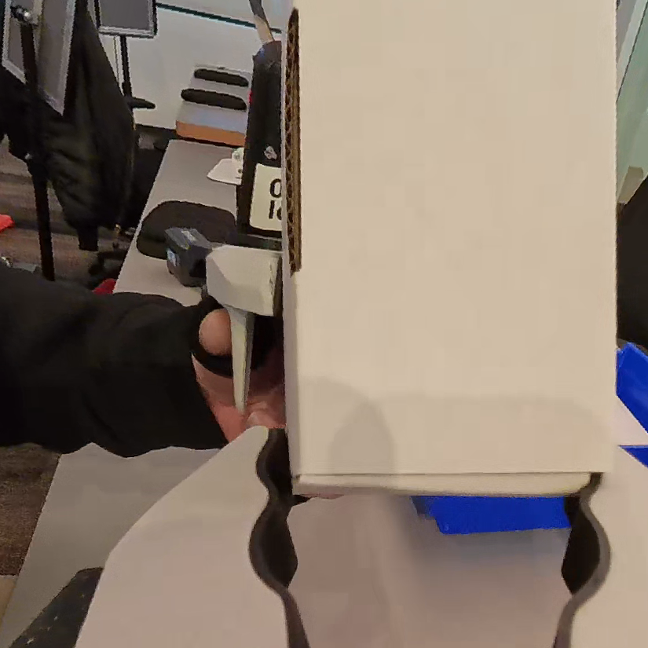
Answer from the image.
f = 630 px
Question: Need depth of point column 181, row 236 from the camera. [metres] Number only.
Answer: 0.992

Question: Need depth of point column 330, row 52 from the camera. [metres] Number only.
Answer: 0.115

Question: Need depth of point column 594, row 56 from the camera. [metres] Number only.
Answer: 0.113

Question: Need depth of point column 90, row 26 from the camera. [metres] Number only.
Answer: 1.936

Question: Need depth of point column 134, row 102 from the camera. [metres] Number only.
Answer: 3.192

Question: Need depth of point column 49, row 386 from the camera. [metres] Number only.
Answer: 0.399

